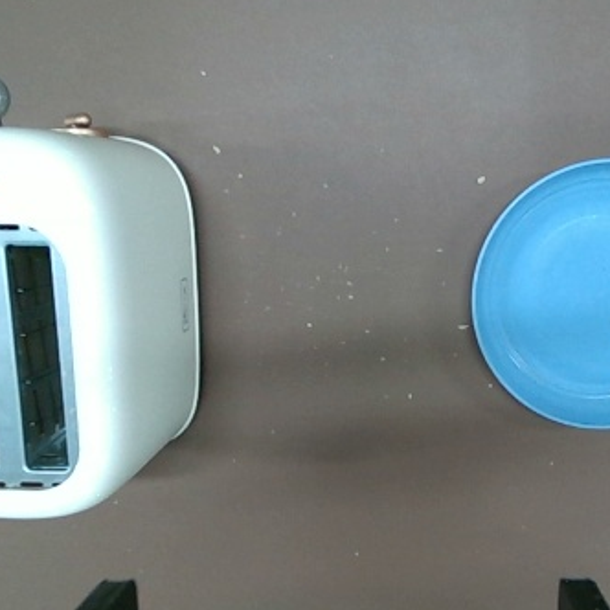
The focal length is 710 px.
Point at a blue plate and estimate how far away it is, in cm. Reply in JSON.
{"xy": [607, 289], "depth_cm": 53.3}
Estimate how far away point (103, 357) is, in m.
0.390
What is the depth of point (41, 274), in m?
0.415
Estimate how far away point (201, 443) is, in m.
0.568
